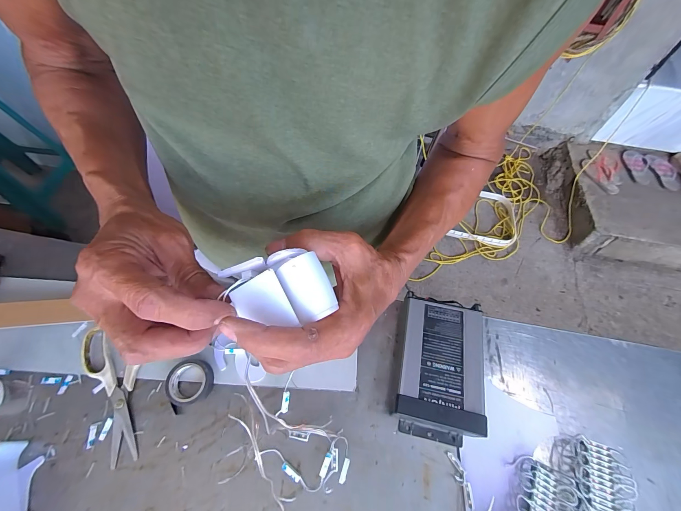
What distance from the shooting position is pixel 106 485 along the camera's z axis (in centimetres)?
35.2

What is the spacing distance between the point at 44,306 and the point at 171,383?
10.16 inches

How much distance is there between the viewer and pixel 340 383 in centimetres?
41.6

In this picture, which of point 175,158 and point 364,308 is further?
point 175,158

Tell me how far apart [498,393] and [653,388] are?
252 mm

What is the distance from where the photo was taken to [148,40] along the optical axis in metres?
0.178

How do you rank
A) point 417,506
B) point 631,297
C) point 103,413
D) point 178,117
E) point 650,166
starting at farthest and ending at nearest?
point 650,166 → point 631,297 → point 103,413 → point 417,506 → point 178,117

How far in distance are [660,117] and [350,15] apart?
2.062 metres

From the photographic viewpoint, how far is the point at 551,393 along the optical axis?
1.388 feet

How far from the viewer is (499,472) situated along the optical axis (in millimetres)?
369

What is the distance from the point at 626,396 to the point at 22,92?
2339 millimetres

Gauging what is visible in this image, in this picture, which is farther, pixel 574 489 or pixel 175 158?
pixel 574 489

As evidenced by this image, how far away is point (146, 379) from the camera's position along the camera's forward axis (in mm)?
412

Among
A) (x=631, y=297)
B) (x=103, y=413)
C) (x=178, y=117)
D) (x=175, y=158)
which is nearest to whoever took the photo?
(x=178, y=117)

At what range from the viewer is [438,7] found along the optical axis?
0.165 m

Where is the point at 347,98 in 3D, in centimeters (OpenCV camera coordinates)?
(0.5, -10.8, 19.9)

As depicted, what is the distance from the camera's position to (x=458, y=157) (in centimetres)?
32.7

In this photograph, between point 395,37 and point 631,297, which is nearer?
point 395,37

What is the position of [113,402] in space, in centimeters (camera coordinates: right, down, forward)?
(-30.7, 19.9, 39.2)

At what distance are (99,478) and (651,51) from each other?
2090 mm

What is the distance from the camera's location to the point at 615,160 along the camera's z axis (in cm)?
150.2

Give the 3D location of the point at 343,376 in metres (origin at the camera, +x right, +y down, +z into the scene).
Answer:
(0.005, 0.175, 0.420)

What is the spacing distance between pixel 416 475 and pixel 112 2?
523 millimetres
